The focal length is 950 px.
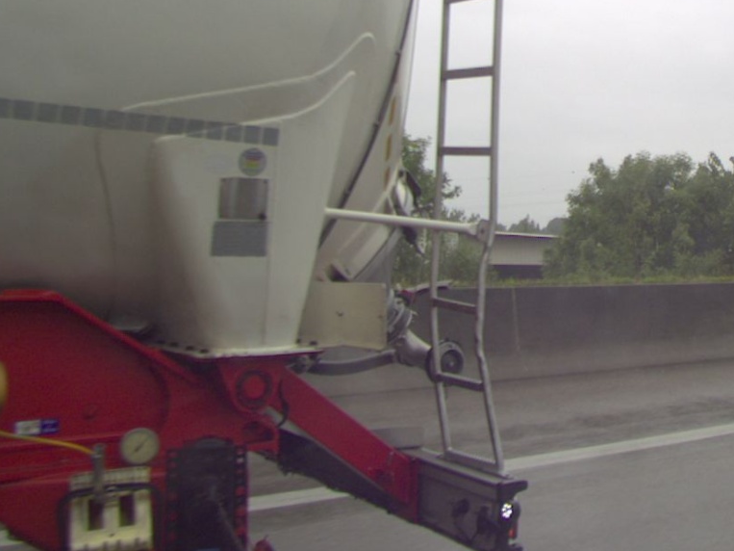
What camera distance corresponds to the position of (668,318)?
1322 cm

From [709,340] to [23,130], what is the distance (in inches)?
493

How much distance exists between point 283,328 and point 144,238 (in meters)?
0.54

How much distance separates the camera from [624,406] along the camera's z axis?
9078 millimetres

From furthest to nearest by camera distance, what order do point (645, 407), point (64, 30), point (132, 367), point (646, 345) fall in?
point (646, 345) > point (645, 407) > point (132, 367) > point (64, 30)

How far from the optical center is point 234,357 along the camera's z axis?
10.2ft

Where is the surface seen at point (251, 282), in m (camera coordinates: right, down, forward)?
(-0.34, 0.02, 3.02)

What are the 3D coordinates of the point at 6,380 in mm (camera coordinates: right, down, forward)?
(-947, 268, 2802)

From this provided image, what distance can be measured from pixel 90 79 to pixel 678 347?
11.9 m

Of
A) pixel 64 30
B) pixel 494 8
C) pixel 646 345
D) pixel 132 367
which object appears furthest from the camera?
pixel 646 345

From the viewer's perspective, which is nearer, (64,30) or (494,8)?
(64,30)

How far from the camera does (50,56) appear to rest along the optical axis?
2470 mm

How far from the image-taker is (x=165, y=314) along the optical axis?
298 centimetres

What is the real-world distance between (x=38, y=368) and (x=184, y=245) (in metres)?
0.50

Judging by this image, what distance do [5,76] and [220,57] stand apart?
1.73ft

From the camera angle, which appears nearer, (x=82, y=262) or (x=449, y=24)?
(x=82, y=262)

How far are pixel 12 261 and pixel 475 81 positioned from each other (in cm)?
171

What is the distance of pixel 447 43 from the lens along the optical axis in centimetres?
307

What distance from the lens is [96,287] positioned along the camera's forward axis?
2.86 m

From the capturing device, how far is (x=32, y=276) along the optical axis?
2.69 metres

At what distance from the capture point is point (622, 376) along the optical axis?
11540 millimetres

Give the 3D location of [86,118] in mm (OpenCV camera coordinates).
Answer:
(-690, -380, 2568)

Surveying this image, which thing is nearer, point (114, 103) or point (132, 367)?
point (114, 103)
